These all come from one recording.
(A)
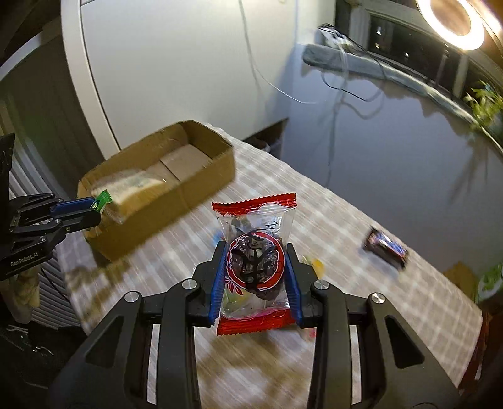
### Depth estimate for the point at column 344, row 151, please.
0.656 m

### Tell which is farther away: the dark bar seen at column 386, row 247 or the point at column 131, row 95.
The point at column 131, row 95

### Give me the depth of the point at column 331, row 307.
0.062 m

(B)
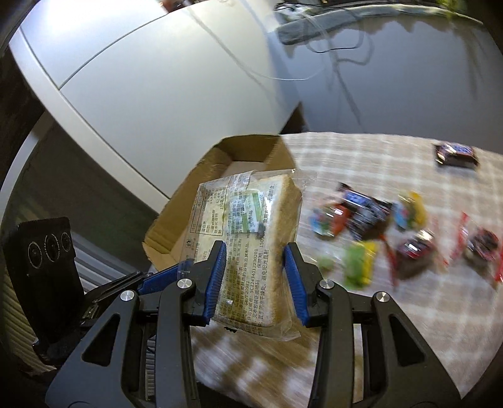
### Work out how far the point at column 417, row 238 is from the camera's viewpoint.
0.130 m

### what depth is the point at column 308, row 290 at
0.075 m

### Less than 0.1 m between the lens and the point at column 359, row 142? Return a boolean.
False

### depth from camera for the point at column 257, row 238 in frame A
0.106 m

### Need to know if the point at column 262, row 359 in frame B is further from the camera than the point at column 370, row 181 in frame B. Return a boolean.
False

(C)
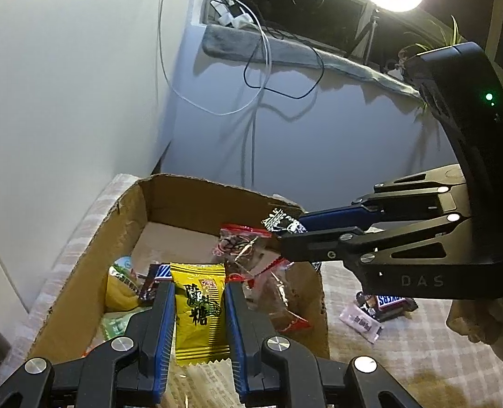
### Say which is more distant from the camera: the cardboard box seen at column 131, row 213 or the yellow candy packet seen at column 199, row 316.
The cardboard box

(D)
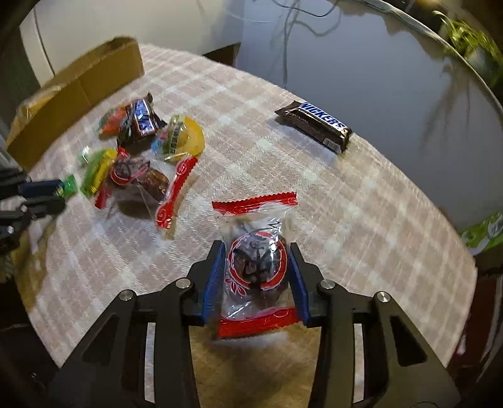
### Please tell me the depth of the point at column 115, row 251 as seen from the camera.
0.119 m

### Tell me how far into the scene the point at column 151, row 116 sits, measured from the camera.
0.160 m

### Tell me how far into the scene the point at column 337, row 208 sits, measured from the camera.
0.149 m

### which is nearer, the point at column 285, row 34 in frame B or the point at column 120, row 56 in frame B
The point at column 120, row 56 in frame B

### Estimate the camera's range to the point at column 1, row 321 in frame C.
0.139 m

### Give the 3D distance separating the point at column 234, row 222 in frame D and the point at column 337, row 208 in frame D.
0.087 m

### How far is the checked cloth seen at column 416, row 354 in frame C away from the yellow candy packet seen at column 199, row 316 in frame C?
0.282 m

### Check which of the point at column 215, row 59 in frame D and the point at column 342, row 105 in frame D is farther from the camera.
The point at column 215, row 59 in frame D

